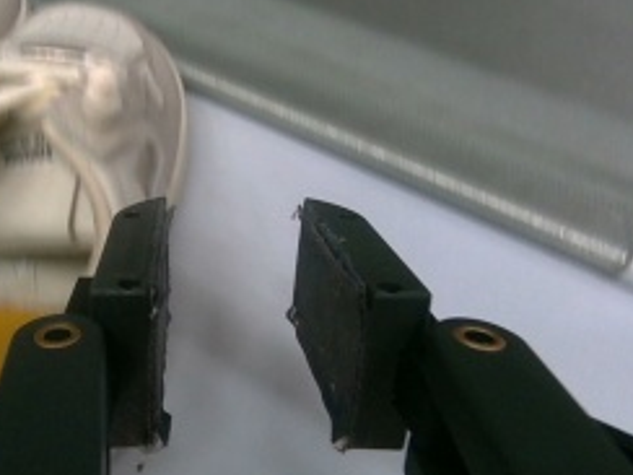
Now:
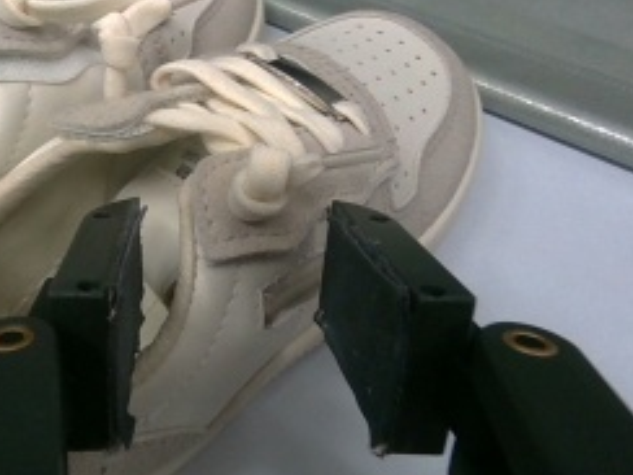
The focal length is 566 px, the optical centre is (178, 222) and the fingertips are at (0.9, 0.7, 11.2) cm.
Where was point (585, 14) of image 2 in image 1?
[301, 33]
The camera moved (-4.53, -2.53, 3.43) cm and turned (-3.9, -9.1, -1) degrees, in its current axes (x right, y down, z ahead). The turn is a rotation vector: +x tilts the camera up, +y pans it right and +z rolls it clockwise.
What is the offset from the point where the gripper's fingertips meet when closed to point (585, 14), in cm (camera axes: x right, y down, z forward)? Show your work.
In image 1: (301, 33)
Lens distortion: small
Corrected for the turn = (301, 33) rotated by (3.9, 9.1, 1) degrees = (408, -19)
Disparity in x = 408 - 585 = -177 px
Pixels from centre = 408 - 178 = 230 px
Depth = (focal length · move right - pixels from centre · move ahead) / disparity = (566 · (-4.53) - 230 · 3.43) / (-177) = (-2563.98 - 788.9) / (-177) = -3352.88 / (-177) = 18.9 cm
Right of the camera = (x - centre x) · depth / focal length = (585 - 178) · 18.9 / 566 = 13.6 cm
Down from the camera = (y - centre y) · depth / focal length = (14 - 222) · 18.9 / 566 = -6.9 cm
From the fingertips = (right, down, depth) - fingertips = (13.6, -6.9, 18.9) - (0.9, 0.7, 11.2) = (12.7, -7.6, 7.7) cm
Between the fingers? no
